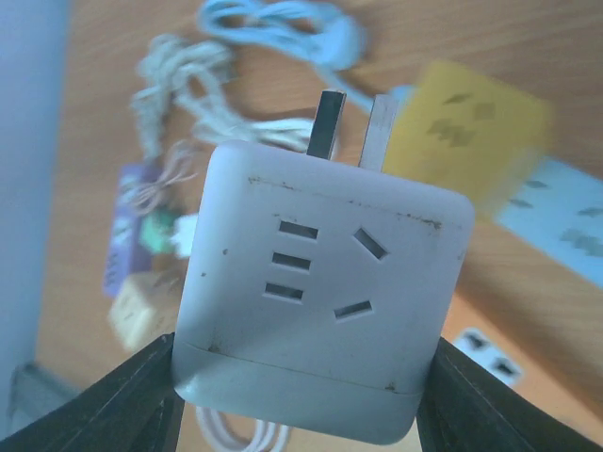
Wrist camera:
Prompt: What's the depth to pixel (211,61) in mm?
Response: 365

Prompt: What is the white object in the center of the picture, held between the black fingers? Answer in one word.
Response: Plug

Prompt: Tell me if pixel (390,354) is nearer to the camera than 40 mm. True or false?
Response: false

Prompt: I'd like to know the distance between pixel (159,235) and the white cube plug at (320,292). Measure in mm.
Response: 355

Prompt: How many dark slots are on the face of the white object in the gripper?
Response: There are five slots.

Prompt: From the camera, how far is the white cube plug at (320,292) in mm?
Response: 73

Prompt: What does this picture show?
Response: A gripper holds a white cube-shaped plug adapter above a brown surface scattered with blurry cables and colorful objects.

